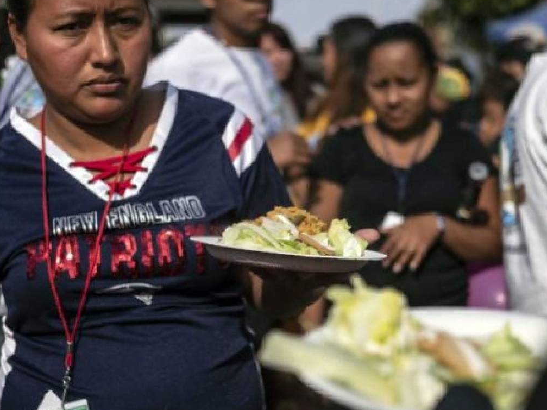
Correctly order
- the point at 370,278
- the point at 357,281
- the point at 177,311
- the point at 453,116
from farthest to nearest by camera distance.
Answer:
the point at 453,116
the point at 370,278
the point at 177,311
the point at 357,281

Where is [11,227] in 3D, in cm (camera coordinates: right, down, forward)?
(-63, 5, 270)

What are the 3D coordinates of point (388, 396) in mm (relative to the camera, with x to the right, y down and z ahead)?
(163, 273, 1602)

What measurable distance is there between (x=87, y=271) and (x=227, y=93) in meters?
2.38

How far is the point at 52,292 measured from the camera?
8.74 ft

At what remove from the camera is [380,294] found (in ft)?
5.71

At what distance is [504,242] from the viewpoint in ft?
13.8

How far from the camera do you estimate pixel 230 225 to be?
2.80 m

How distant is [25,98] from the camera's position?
4.47 m

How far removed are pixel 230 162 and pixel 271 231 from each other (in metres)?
0.39

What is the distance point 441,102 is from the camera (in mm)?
9637

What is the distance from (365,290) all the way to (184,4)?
15829mm

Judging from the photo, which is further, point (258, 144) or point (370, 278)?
point (370, 278)

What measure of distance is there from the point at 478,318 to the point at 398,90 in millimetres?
3202

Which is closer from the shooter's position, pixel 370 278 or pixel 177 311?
pixel 177 311

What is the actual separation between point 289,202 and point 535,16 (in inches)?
736

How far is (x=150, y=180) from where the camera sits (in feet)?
9.06

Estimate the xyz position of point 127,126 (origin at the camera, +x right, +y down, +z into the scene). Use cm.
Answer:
(-37, -20, 288)

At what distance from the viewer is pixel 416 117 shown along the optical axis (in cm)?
501

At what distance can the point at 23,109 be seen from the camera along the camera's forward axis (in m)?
2.97

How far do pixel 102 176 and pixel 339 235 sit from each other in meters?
0.61

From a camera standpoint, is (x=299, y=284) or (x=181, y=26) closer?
(x=299, y=284)

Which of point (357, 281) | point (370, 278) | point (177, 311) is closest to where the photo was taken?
point (357, 281)
